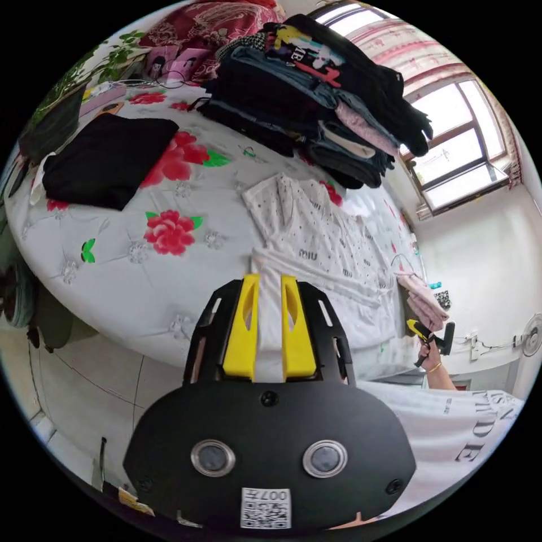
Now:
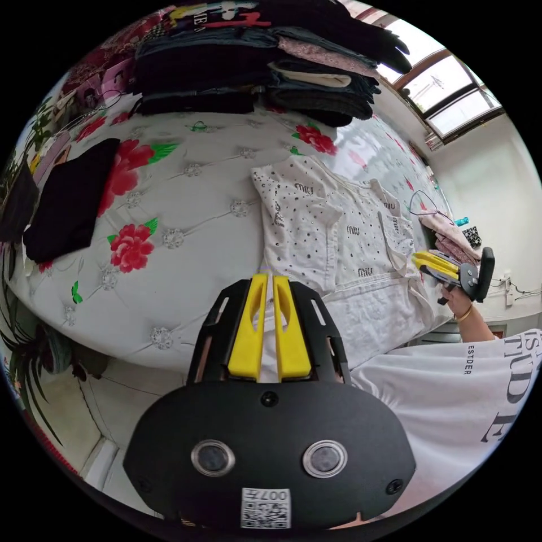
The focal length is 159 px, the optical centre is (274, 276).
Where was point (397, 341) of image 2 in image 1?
[369, 373]
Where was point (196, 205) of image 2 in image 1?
[238, 220]
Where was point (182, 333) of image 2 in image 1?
hidden
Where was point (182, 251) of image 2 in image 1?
[220, 254]
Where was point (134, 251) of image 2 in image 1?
[174, 237]
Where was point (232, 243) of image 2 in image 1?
[262, 261]
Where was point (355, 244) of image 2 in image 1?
[346, 287]
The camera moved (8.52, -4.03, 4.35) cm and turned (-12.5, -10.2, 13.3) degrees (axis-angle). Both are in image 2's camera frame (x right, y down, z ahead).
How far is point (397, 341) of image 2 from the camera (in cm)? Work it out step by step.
Match in image 1: (369, 373)
Lens distortion: too large to triangulate
Depth by eye ≈ 34.5 cm
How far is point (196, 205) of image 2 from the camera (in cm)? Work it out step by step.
Match in image 1: (238, 220)
Lens distortion: too large to triangulate
Depth by eye ≈ 24.2 cm
